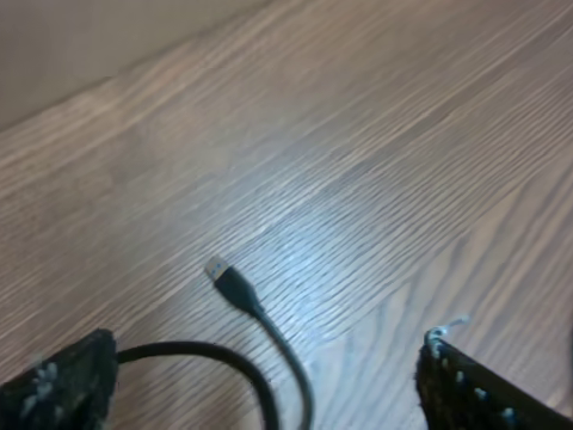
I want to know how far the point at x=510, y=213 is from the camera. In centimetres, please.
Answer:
30.9
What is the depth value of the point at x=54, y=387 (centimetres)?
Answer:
6.7
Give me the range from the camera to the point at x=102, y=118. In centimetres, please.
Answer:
27.8
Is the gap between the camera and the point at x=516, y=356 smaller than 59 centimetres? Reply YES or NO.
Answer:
YES
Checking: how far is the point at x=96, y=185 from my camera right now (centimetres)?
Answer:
26.3
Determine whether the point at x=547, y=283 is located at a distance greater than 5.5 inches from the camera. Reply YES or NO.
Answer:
YES
